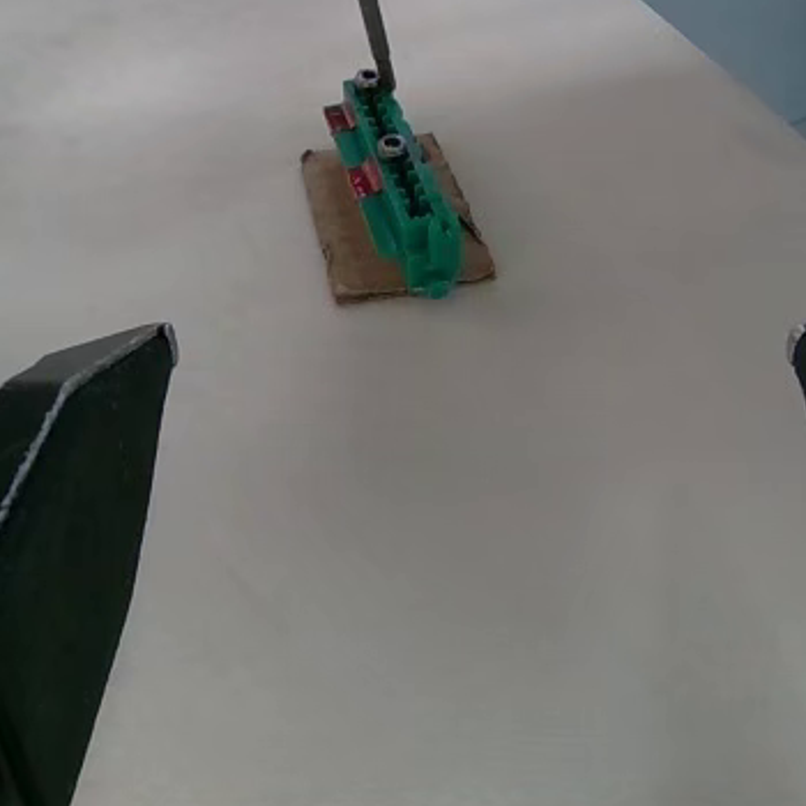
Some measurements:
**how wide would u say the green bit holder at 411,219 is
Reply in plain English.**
Close to 1.5 centimeters.

